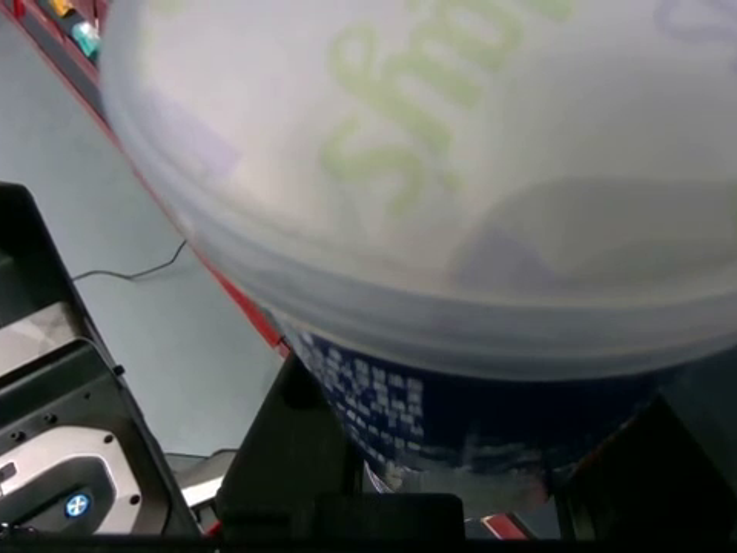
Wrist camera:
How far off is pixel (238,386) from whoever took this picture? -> Roughly 124.8 cm.
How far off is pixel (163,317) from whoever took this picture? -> Roughly 139.0 cm.
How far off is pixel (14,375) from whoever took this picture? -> Roughly 46.7 cm.
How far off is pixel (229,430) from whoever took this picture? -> Roughly 119.9 cm.
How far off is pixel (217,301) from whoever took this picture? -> Roughly 138.1 cm.
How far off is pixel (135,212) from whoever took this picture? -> Roughly 158.2 cm.
